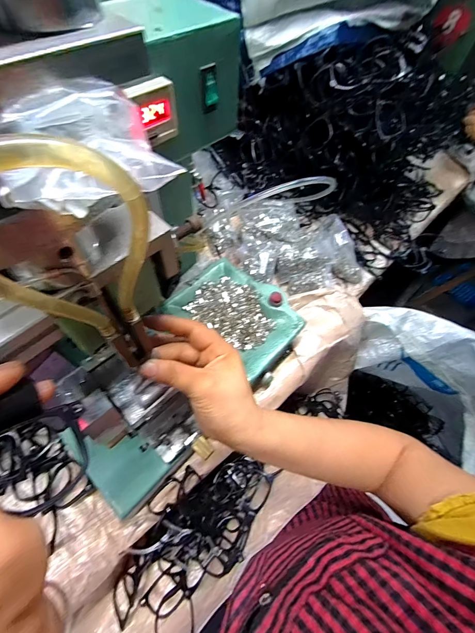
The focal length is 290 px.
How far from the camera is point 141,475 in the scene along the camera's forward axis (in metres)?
0.364

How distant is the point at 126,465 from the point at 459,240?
7.858ft

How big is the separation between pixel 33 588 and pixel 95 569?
285 millimetres

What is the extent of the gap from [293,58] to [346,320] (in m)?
0.503

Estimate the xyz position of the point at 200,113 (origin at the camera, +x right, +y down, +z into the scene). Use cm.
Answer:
(-3.1, -16.9, 24.2)

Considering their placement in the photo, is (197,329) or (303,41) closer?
(197,329)

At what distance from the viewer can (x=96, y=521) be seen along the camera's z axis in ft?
1.193

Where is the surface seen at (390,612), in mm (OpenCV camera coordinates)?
(105, 204, 200)

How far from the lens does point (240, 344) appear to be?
0.443m

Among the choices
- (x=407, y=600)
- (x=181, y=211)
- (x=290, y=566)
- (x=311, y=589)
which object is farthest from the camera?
(x=181, y=211)

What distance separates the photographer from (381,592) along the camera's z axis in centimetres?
21.4

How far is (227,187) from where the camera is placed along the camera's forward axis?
0.700m

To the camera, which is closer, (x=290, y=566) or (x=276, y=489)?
(x=290, y=566)

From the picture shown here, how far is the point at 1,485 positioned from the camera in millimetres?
377

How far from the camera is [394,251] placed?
71.6cm

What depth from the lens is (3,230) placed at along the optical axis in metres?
0.136

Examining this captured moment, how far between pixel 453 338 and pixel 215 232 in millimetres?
524

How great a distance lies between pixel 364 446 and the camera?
0.313m

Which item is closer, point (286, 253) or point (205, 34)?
point (205, 34)

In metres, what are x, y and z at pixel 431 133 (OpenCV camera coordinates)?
(0.532, -0.500, 0.794)

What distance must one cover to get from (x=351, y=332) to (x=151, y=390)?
410 millimetres

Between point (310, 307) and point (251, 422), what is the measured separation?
34.5 centimetres

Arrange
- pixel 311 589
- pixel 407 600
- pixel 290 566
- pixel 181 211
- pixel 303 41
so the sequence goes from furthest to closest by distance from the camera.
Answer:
pixel 303 41 > pixel 181 211 > pixel 290 566 > pixel 311 589 > pixel 407 600
